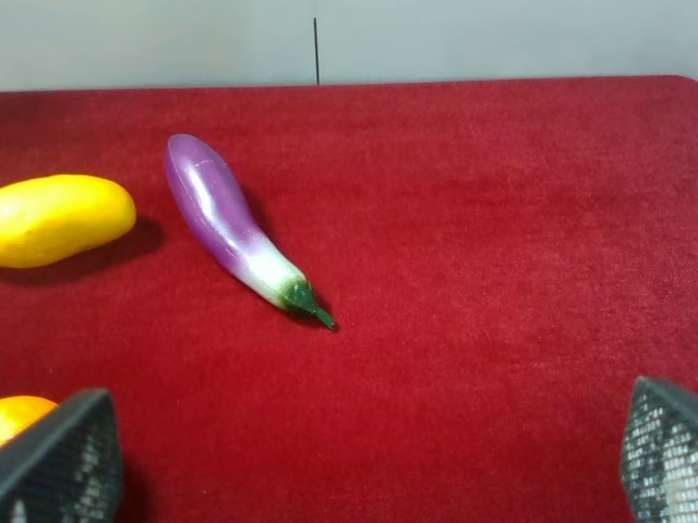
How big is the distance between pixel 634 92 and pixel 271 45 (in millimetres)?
351

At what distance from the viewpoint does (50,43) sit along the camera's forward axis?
62.5cm

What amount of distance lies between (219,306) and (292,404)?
0.097 m

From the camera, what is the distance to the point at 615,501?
373mm

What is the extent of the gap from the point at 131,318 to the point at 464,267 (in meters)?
0.243

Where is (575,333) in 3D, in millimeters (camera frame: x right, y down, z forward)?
(156, 46, 449)

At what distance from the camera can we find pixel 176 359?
0.442 m

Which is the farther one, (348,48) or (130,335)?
(348,48)

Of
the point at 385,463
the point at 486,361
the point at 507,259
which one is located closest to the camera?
the point at 385,463

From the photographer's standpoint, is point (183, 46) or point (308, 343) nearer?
point (308, 343)

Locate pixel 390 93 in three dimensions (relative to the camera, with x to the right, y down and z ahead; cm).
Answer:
(4.4, -16.8, 64.1)

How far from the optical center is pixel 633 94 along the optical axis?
2.072ft

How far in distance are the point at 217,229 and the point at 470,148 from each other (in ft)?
0.797

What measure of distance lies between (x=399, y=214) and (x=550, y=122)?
185 mm

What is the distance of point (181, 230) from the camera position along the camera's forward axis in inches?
20.57

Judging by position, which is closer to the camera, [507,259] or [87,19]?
[507,259]

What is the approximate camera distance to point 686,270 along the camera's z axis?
0.484 m

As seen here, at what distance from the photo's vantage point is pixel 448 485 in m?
0.382

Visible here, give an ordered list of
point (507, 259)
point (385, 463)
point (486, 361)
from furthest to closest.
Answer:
point (507, 259)
point (486, 361)
point (385, 463)

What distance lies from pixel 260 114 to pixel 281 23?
88 millimetres

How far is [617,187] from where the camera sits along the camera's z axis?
54.5cm

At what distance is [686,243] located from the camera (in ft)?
1.646

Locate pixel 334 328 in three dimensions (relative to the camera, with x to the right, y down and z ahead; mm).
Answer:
(-8, 44, 456)
